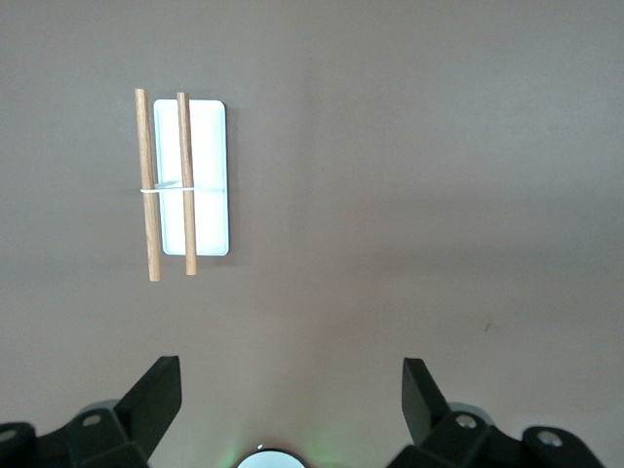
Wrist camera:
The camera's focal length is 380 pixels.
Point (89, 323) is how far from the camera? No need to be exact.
~65 centimeters.
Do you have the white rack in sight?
Yes.
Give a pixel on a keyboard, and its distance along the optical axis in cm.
Not visible.
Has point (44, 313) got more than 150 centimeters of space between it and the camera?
No.
